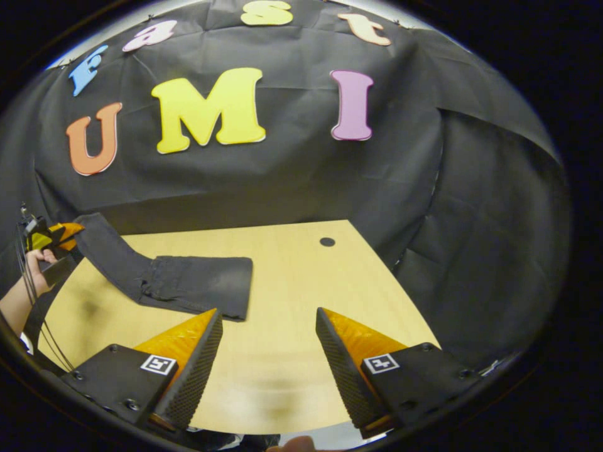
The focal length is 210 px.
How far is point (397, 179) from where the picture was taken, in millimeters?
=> About 709 millimeters
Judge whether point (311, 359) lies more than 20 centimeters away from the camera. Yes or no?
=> Yes
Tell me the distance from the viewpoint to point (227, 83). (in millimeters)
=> About 424 millimeters
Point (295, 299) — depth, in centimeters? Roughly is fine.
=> About 44 centimeters
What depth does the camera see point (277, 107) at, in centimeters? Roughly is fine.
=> About 50 centimeters
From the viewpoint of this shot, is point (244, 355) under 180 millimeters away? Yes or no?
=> No
